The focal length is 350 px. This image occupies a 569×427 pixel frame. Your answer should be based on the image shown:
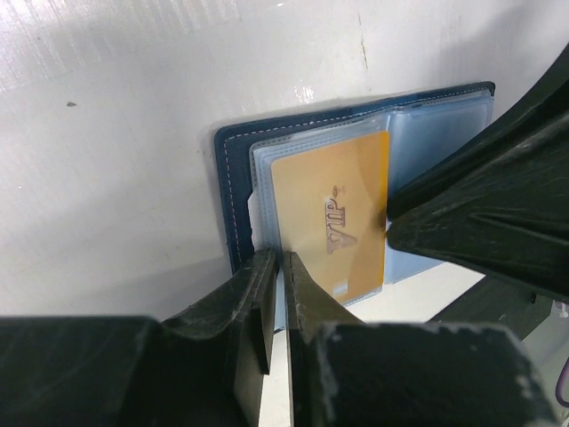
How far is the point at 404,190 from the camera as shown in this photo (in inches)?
6.35

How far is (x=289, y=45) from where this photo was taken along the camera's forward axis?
126 millimetres

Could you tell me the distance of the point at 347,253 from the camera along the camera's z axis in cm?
16.6

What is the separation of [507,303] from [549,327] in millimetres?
140

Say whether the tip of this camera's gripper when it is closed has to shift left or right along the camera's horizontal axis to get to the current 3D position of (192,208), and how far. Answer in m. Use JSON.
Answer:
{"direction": "left", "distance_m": 0.031}

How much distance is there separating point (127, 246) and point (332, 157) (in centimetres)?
8.5

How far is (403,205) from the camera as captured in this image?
0.519 ft

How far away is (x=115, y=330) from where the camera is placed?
0.107 ft

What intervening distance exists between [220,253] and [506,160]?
115 millimetres

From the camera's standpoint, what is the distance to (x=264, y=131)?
13.0 cm

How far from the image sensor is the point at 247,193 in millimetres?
135

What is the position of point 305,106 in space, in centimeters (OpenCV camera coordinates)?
(0.7, -4.4, 13.8)

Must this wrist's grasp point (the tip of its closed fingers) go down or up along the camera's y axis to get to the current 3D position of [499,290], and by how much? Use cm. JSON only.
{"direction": "down", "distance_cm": 4.5}

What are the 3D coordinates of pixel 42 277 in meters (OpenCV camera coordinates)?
(-0.082, 0.020, 0.114)

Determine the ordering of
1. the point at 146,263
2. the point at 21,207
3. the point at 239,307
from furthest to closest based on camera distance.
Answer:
the point at 146,263
the point at 21,207
the point at 239,307

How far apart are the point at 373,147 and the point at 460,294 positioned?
16.8 centimetres

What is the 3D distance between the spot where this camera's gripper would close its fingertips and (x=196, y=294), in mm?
38

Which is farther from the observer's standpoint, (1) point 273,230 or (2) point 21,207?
(1) point 273,230

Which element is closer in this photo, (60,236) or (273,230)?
(60,236)

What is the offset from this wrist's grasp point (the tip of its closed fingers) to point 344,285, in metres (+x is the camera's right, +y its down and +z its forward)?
(0.033, 0.018, 0.025)

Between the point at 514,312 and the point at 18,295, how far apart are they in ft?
1.210

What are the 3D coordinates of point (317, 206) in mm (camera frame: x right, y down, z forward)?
(13, -4, 148)

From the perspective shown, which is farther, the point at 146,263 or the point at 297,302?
the point at 146,263

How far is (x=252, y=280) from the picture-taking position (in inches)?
4.05

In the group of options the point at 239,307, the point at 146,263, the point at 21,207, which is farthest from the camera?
the point at 146,263

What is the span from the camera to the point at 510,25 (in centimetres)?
17.8

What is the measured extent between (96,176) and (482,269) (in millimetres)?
149
